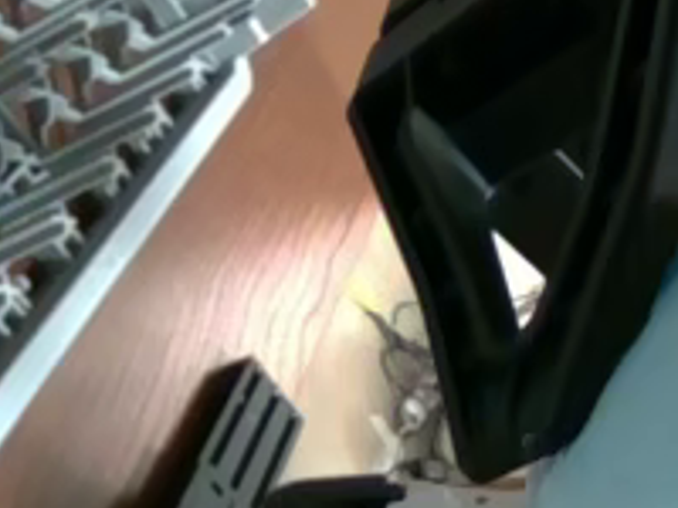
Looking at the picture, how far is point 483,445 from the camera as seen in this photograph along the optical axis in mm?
126

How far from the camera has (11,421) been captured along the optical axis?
522 mm

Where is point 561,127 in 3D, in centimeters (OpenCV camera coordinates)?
(3.2, -1.8, 15.8)

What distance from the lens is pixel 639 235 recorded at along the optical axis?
0.122 m

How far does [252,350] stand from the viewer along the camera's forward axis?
29.30 inches

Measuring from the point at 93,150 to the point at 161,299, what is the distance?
9.9 cm

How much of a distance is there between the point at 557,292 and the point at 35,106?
541 millimetres

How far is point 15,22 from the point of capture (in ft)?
2.113

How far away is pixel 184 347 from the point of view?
0.689 m

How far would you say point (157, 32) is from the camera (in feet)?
2.436

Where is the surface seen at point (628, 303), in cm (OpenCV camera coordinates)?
(3.2, 0.5, 12.0)

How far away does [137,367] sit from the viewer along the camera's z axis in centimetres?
64.5

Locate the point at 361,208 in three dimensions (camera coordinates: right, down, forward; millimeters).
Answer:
(22, -36, 946)

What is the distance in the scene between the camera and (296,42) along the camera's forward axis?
0.948m

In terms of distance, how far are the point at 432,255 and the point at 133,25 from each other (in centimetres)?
60.0

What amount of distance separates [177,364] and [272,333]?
0.351 feet

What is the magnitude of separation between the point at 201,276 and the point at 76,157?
0.130 m

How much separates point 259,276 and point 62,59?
20.0 cm
